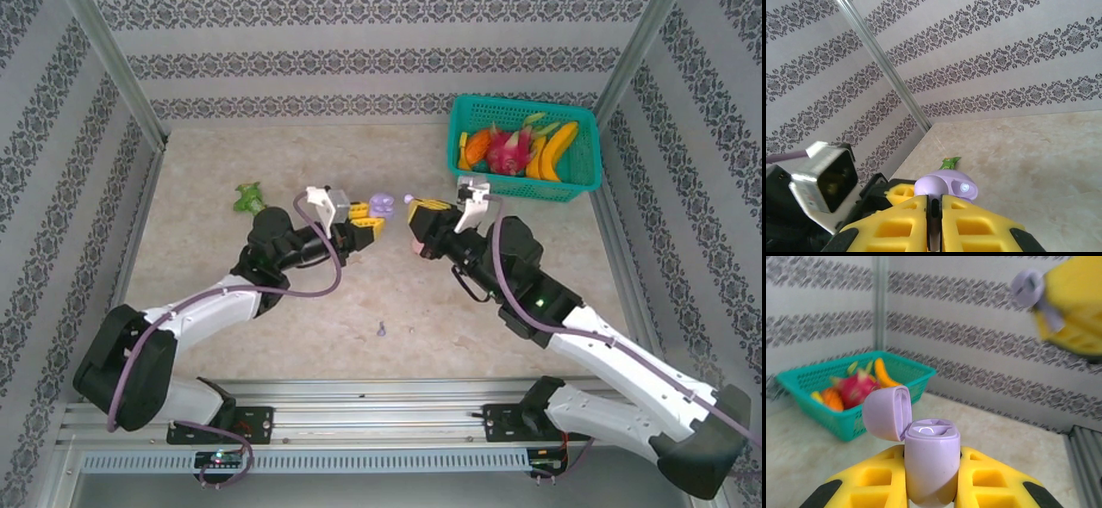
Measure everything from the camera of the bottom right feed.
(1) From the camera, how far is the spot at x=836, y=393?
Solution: about 21.1 inches
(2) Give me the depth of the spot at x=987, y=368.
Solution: about 27.1 inches
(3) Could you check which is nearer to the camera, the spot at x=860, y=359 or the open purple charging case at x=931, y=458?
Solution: the open purple charging case at x=931, y=458
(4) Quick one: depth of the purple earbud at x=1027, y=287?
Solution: about 3.6 inches
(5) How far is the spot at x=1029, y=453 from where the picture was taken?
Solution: about 19.5 inches
